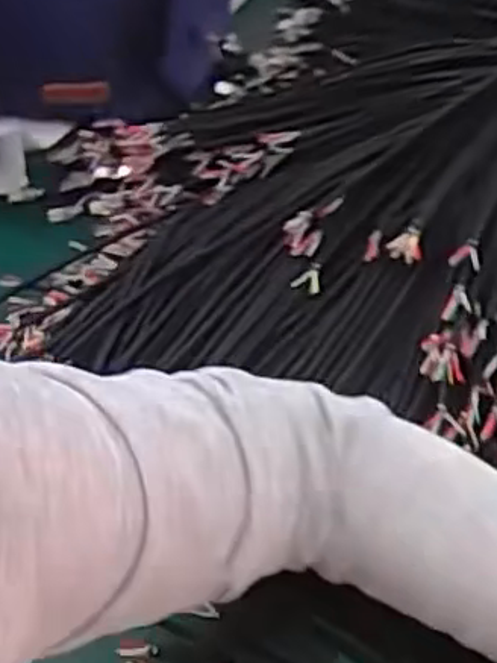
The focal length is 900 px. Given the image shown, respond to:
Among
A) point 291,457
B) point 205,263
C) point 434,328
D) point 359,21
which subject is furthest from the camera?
point 359,21

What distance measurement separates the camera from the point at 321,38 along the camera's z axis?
0.79m

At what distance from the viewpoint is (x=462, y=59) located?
670mm

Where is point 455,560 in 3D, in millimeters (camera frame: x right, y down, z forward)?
(79, 87, 338)

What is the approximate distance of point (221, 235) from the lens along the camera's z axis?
1.757 ft

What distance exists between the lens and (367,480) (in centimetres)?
33.8

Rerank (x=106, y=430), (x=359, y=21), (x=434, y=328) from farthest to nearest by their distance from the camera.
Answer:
1. (x=359, y=21)
2. (x=434, y=328)
3. (x=106, y=430)

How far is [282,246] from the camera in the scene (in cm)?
51.3

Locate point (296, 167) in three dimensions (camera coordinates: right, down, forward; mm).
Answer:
(30, -101, 575)

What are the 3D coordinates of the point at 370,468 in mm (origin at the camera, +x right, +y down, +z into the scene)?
(47, 52, 341)

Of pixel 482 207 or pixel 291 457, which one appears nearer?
pixel 291 457

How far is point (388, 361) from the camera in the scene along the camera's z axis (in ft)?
1.54

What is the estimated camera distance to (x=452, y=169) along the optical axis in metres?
0.52

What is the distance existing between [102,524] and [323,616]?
0.583 feet

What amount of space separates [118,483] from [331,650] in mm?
178

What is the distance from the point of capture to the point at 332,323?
0.49 meters

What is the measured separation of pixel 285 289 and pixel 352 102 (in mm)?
190

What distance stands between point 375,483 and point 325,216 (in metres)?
0.21

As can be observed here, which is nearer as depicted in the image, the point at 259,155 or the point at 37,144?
the point at 259,155

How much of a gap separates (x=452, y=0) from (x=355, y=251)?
41.1 cm

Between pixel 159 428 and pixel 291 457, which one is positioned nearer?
pixel 159 428

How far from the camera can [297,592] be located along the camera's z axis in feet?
1.35

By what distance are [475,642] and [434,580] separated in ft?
0.13
